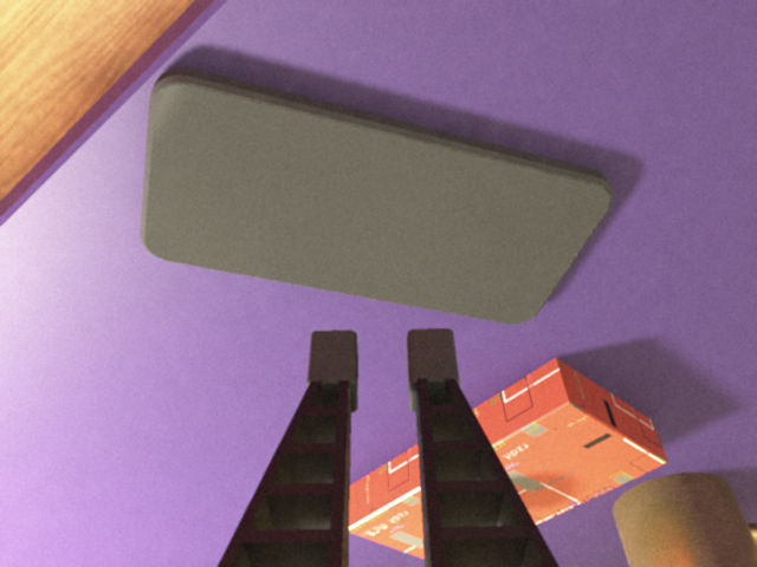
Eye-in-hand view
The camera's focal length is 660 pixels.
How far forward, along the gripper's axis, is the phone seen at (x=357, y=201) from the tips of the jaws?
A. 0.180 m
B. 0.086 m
B
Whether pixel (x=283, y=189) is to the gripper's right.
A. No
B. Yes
A
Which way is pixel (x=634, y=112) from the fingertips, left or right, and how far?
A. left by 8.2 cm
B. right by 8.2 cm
B
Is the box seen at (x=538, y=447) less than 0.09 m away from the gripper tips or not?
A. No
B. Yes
A
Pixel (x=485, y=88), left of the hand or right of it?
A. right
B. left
A
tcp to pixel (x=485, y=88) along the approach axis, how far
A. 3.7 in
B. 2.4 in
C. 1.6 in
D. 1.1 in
A
